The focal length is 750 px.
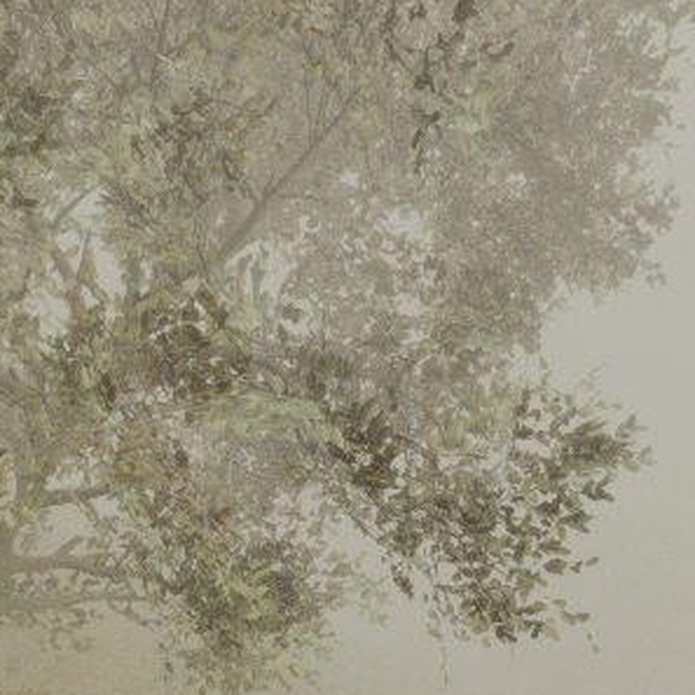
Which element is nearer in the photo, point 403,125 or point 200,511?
point 200,511

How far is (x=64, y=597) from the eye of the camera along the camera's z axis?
8055 millimetres

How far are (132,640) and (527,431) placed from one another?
15.7 meters

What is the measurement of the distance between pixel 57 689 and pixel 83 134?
8.57m

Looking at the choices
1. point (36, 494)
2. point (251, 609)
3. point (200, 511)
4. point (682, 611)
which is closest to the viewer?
point (251, 609)

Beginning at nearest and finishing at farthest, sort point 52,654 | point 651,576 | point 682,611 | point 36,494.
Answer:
point 36,494
point 52,654
point 682,611
point 651,576

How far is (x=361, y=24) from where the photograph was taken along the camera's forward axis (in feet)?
15.5

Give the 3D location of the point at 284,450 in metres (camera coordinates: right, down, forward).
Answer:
(-0.76, 1.28, 8.92)

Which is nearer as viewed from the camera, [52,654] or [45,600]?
[45,600]

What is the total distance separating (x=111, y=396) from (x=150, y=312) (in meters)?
0.78

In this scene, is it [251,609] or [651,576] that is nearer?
[251,609]

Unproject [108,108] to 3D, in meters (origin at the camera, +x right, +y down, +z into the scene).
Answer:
(-1.69, -1.61, 5.68)

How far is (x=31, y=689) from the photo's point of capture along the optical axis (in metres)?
10.3

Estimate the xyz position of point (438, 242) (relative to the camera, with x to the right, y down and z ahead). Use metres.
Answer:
(1.12, -1.20, 9.81)

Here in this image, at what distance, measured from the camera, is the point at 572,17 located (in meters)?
6.28

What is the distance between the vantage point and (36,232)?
23.7 ft

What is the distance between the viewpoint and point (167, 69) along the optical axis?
5.48 m
